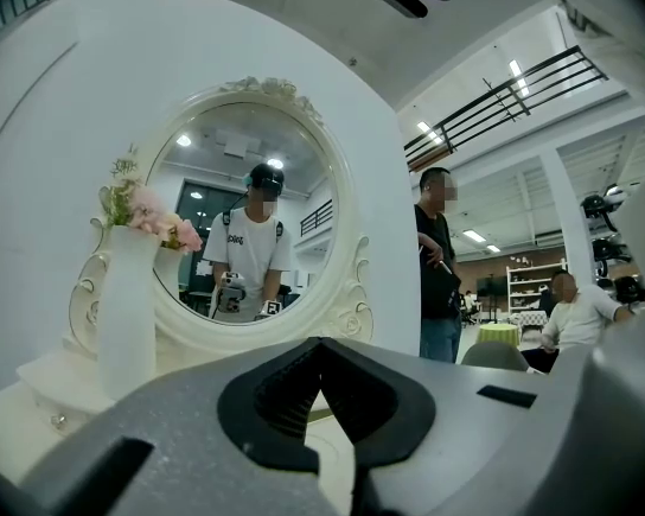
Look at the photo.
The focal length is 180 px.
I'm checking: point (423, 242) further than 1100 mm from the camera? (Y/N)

N

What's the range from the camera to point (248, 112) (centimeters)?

About 37.2 cm from the camera.

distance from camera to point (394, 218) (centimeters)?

The depth is 59.7 cm.

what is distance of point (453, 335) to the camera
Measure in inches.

Somewhere near 31.5 in.

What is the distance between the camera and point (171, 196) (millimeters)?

307 mm.

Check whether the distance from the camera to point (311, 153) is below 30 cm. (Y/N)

N

